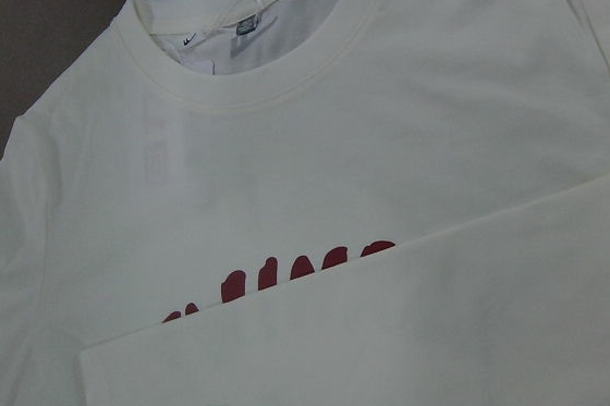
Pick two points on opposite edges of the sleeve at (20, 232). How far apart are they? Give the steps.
Physical size ≈ 18.9 cm
Edges: (20, 117), (20, 377)
Apparent size = 377 - 117 = 260 px
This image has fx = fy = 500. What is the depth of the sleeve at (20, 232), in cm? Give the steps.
Distance = focal length × physical size / apparent size = 500 × 18.9 / 260 = 36.3 cm
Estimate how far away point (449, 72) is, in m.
0.273
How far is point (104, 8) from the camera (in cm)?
37.0
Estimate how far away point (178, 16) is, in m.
0.344
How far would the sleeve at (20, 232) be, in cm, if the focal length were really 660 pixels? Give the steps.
Distance = focal length × physical size / apparent size = 660 × 18.9 / 260 = 48.0 cm
